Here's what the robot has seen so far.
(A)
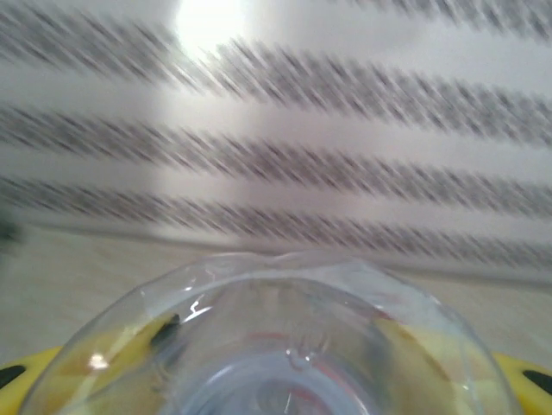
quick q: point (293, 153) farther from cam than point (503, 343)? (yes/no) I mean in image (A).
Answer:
No
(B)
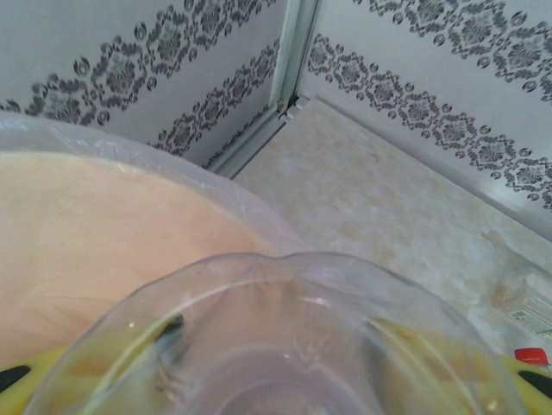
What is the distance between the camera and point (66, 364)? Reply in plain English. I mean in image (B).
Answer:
Relative to the camera, point (66, 364) sits at a depth of 6.6 cm.
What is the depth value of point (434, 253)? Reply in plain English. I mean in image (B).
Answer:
Point (434, 253) sits 48.1 cm from the camera.
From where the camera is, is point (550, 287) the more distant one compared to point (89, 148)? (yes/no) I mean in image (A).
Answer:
Yes
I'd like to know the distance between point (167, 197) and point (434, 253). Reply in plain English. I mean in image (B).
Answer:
The distance from point (167, 197) to point (434, 253) is 43.9 cm.
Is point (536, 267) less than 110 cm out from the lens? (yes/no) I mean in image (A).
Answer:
Yes
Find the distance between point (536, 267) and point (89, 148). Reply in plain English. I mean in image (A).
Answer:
Straight-line distance, point (536, 267) to point (89, 148): 87.3 cm.
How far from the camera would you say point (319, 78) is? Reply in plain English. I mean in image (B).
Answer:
The camera's distance to point (319, 78) comes out to 57.0 cm.
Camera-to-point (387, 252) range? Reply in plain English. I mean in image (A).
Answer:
Along the camera's viewing axis, point (387, 252) is 67.0 cm out.
